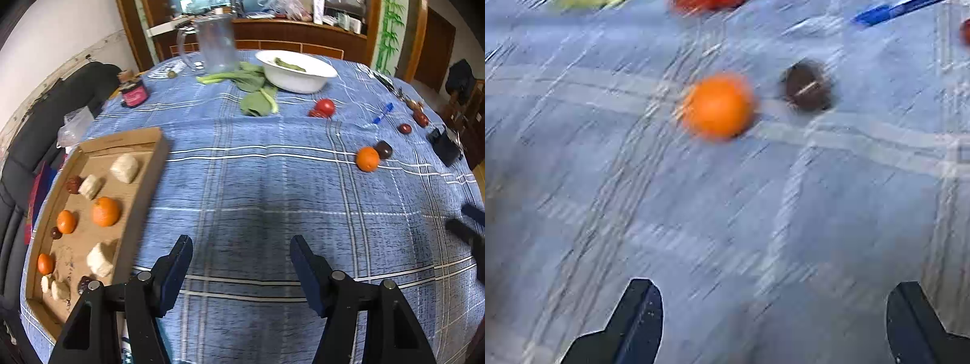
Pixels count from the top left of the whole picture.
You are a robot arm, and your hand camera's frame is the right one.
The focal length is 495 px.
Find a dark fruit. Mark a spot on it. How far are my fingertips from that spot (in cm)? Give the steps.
Where the fingertips would meet: at (776, 296), depth ~ 12.9 cm
Dark fruit: at (807, 85), depth ~ 23.5 cm
Forward = object depth - fingertip depth = 23.5 - 12.9 = 10.6 cm
Right of the fingertips ~ 1.6 cm
Down from the fingertips ~ -7.3 cm
Distance = sqrt(forward**2 + right**2 + down**2) = sqrt(10.6**2 + 1.6**2 + (-7.3)**2) = 13.0 cm
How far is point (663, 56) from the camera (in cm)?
28.5
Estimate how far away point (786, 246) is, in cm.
20.1
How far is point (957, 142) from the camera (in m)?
0.223
